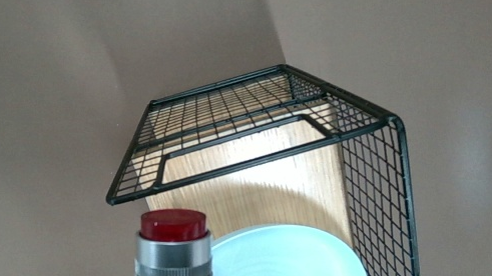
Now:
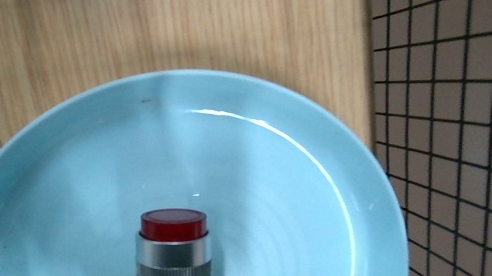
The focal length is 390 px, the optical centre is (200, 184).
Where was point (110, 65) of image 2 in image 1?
[211, 203]
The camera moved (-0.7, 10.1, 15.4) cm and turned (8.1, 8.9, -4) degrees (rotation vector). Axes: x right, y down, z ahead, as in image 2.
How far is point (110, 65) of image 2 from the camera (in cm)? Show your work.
In image 1: (211, 203)
Lens distortion: small
With the camera's turn undone = (211, 203) rotated by (-8.1, -8.9, 4) degrees = (146, 258)
Parallax in y = 258 - 65 = 193 px
Pixels from centre = 258 - 184 = 74 px
Depth = (focal length * move down - pixels from centre * move ahead) / parallax = (390 * 10.1 - 74 * 15.4) / 193 = (3939 - 1139.6) / 193 = 2799.4 / 193 = 14.5 cm
